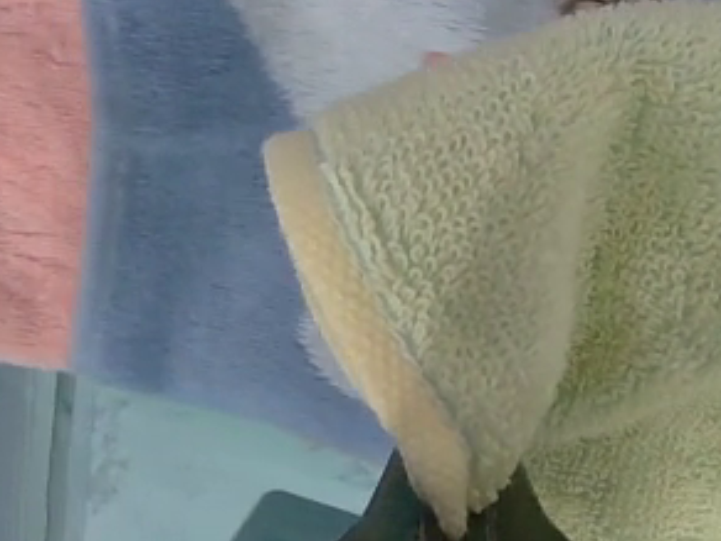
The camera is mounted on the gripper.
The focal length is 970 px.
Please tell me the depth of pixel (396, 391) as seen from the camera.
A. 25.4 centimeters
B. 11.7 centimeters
B. 11.7 centimeters

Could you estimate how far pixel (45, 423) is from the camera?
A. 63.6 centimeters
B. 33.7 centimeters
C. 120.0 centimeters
B. 33.7 centimeters

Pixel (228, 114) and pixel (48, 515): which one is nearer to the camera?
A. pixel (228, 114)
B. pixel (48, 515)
A. pixel (228, 114)

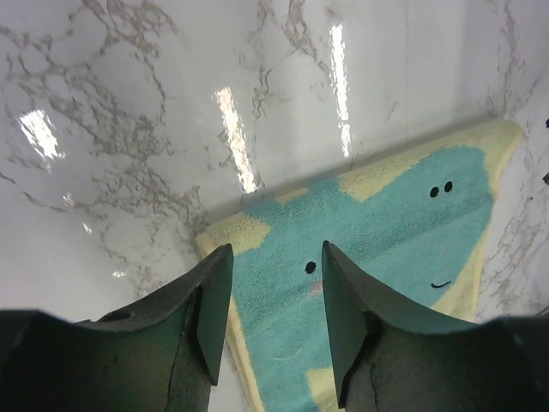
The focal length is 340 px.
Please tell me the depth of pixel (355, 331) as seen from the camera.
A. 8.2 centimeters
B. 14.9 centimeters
A. 8.2 centimeters

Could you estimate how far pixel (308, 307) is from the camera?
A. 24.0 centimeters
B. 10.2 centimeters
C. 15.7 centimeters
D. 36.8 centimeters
A. 24.0 centimeters

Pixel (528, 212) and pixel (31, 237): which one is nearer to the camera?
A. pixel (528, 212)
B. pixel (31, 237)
B. pixel (31, 237)

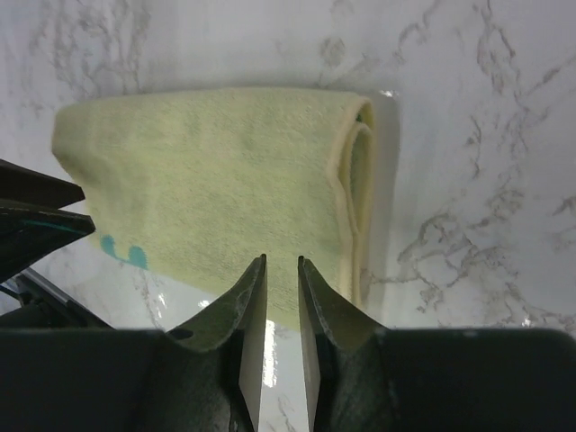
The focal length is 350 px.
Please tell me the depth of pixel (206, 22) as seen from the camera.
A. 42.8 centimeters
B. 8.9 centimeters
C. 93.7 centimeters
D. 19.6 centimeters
D. 19.6 centimeters

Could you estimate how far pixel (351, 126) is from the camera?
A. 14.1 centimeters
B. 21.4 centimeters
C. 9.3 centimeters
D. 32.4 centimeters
A. 14.1 centimeters

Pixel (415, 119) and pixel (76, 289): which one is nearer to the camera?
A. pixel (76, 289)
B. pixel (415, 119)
B. pixel (415, 119)

